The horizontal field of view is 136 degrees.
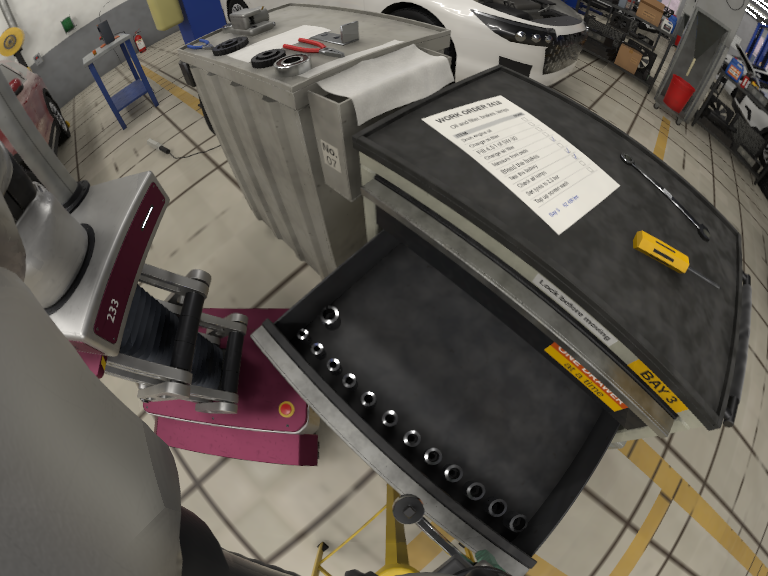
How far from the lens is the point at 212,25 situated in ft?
4.936

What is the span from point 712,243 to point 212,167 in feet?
7.539

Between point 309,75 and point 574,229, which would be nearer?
point 574,229

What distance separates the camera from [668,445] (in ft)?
3.095

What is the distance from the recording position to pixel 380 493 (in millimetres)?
967

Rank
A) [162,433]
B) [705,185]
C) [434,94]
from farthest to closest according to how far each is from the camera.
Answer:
[705,185]
[162,433]
[434,94]

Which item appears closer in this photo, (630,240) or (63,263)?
(63,263)

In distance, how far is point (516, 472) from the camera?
0.491m

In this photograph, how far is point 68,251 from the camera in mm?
292

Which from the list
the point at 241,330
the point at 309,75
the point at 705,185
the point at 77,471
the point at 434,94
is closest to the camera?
the point at 77,471

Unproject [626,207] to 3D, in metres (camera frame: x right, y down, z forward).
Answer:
(0.390, -0.129, 0.409)

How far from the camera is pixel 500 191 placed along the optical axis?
1.360 ft

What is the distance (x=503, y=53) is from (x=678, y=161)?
77.60 inches

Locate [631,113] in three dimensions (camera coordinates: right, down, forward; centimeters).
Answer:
(243.9, -172.0, 220.7)

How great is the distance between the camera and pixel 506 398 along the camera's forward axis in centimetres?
55.8

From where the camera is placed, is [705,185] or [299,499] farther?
[705,185]

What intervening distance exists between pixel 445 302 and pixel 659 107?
13.734 feet

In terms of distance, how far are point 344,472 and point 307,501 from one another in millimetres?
177

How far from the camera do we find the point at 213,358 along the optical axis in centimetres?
80.9

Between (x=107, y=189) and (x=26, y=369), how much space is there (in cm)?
61.4

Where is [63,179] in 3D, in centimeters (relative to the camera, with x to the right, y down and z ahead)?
(-56.2, -19.0, 34.6)

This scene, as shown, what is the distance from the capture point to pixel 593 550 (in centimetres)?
78.4

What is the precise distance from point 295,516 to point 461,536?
32.75 inches
